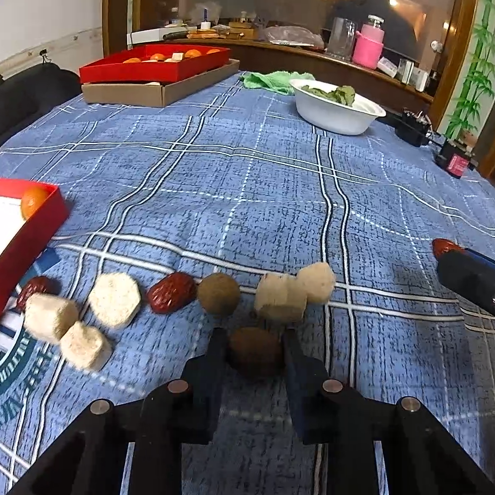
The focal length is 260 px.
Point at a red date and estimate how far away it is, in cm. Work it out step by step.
Position in the image: (171, 298)
Opposite edges: (162, 278), (181, 308)
Span in pixels = sqrt((181 - 162)^2 + (308 - 278)^2) = 36 px
Real span: about 1.8 cm
Depth = focal length * real span / span in pixels = 260 * 1.8 / 36 = 13.0 cm
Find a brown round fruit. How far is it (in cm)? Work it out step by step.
Position in the image: (218, 293)
Opposite edges: (199, 284), (237, 304)
Span in pixels = sqrt((237 - 199)^2 + (304 - 284)^2) = 43 px
Real span: about 2.2 cm
Depth = focal length * real span / span in pixels = 260 * 2.2 / 43 = 13.3 cm
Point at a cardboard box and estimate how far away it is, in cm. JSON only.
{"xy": [154, 63], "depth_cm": 29.0}
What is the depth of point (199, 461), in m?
0.09
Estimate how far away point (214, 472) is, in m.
0.09
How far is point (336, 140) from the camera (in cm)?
29.0
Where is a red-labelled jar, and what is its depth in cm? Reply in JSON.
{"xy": [456, 162], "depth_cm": 30.2}
